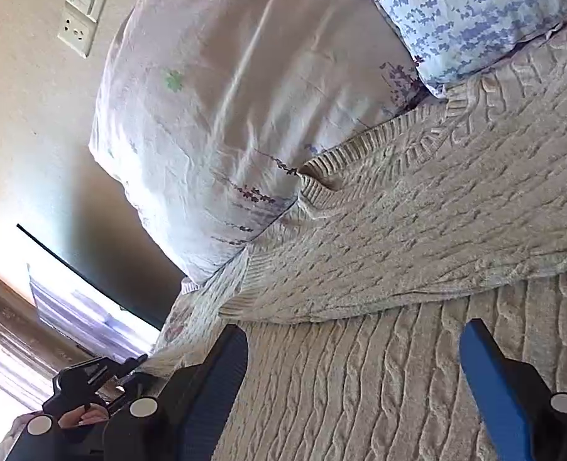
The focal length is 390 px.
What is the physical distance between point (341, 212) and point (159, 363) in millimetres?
379

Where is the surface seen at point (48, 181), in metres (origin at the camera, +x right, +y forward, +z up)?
(-0.677, 0.953, 0.134)

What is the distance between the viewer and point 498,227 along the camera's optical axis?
149 millimetres

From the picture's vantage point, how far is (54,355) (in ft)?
9.574

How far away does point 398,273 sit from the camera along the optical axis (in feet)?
0.640

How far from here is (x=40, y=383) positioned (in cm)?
289.6

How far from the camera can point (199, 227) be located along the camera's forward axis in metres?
0.496

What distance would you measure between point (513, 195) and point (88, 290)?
1113mm

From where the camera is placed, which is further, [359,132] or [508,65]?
[359,132]

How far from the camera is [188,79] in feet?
1.191

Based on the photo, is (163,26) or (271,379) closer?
(271,379)

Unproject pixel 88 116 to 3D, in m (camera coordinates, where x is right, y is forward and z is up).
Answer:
(-0.408, 0.702, 0.226)

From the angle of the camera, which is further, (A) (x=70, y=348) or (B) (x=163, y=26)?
(A) (x=70, y=348)

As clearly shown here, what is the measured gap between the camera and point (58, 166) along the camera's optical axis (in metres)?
0.877

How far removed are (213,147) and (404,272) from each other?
0.879ft

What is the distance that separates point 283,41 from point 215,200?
0.200m

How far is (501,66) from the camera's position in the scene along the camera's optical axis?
0.221 m
